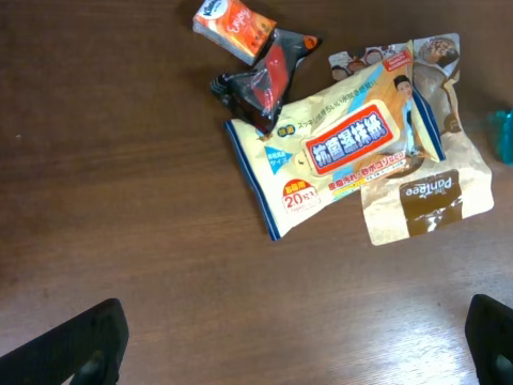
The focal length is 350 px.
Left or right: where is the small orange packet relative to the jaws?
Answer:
Left.
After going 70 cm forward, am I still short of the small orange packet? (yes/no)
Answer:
No.
